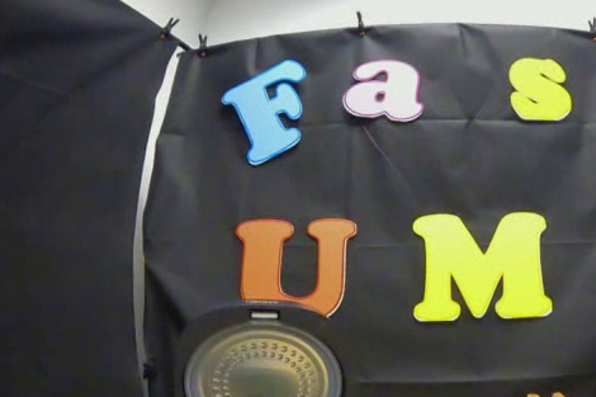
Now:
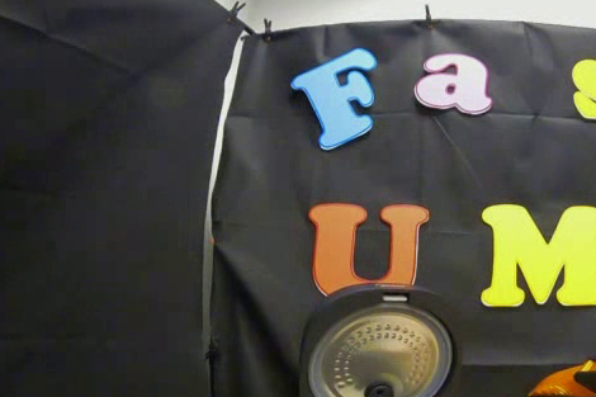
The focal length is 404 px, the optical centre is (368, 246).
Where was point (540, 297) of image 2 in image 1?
[478, 310]
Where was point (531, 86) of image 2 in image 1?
[466, 89]
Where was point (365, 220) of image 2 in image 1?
[292, 235]
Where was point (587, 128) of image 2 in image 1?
[526, 130]
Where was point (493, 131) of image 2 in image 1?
[425, 138]
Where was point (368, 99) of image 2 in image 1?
[296, 111]
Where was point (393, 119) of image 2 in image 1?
[322, 131]
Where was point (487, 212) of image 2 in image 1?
[419, 223]
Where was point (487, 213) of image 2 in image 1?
[419, 224]
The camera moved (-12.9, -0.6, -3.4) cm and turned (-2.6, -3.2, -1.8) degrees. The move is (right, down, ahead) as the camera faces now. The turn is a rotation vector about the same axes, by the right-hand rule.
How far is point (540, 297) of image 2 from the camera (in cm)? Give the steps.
Match in image 1: (478, 310)
Lens distortion: too large to triangulate
Estimated depth ≈ 94.6 cm
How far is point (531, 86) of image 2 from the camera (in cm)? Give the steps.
Match in image 1: (466, 89)
Lens distortion: too large to triangulate
Estimated depth ≈ 102.0 cm
